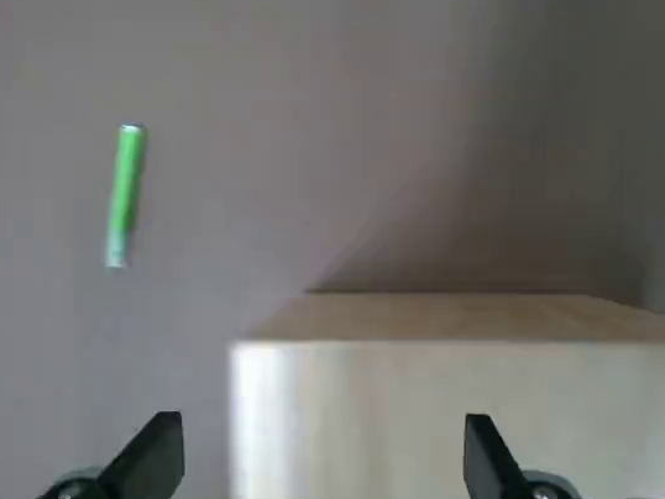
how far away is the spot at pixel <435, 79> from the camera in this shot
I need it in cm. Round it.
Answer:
42 cm
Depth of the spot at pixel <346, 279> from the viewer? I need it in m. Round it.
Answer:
0.44 m
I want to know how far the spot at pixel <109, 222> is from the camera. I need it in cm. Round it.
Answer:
46 cm
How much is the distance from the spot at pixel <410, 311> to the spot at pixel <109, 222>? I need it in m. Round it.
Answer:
0.30 m
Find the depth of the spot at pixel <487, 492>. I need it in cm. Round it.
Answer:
11 cm
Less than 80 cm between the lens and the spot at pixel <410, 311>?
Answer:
yes
